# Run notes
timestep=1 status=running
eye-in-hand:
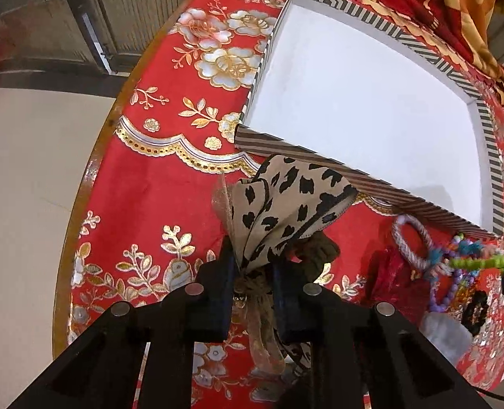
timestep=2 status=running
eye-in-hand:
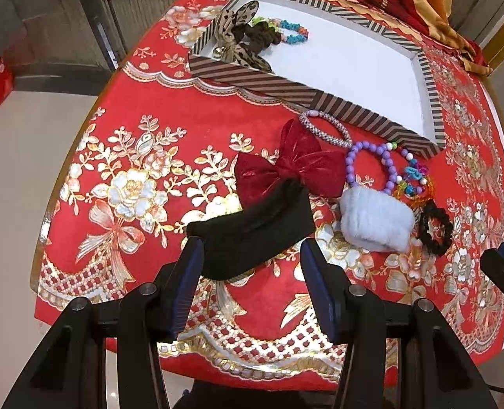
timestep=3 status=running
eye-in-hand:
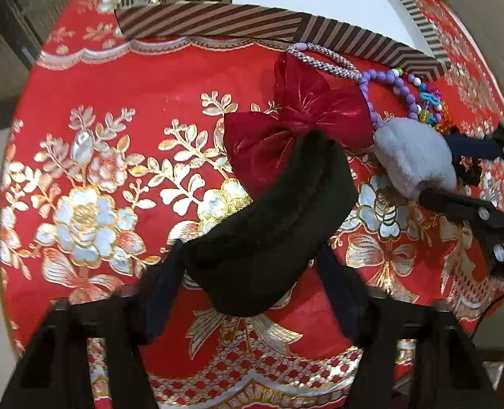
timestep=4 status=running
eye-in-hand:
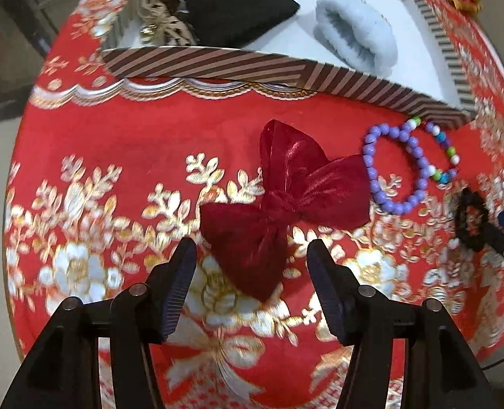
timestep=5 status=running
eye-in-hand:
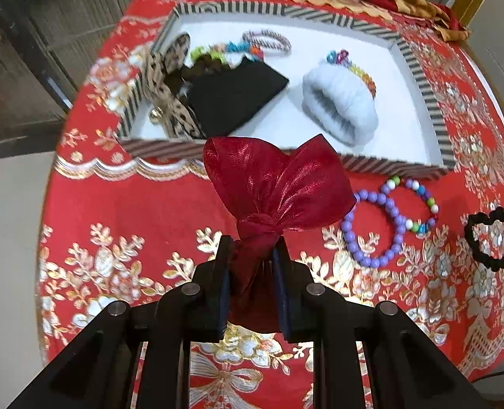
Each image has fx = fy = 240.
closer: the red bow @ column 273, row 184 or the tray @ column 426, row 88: the red bow
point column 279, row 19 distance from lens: 25.7 centimetres
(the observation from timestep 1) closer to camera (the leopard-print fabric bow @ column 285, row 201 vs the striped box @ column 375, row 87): the leopard-print fabric bow
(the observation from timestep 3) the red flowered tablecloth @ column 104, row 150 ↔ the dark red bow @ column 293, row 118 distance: 12.3 centimetres
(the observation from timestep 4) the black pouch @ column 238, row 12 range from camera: 12.8 centimetres
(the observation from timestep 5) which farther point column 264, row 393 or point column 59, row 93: point column 59, row 93
